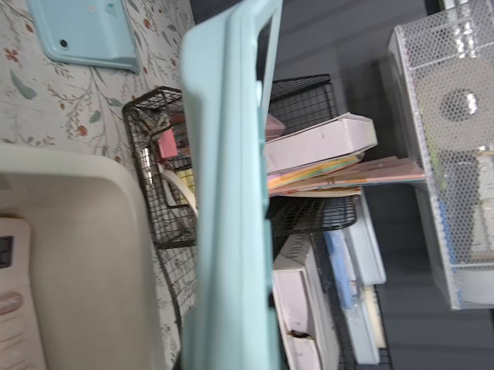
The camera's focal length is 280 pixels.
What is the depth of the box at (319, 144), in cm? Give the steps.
Physical size ≈ 4.0 cm
Edge pixels: (314, 125), (323, 159)
Size in pixels = √((323 - 314)² + (159 - 125)²) = 35 px
Distance from the camera = focal length · physical size / size in pixels = 280 · 4.0 / 35 = 32.0 cm
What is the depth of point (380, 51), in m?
0.520
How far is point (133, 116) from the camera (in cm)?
37.2
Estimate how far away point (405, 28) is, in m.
0.400
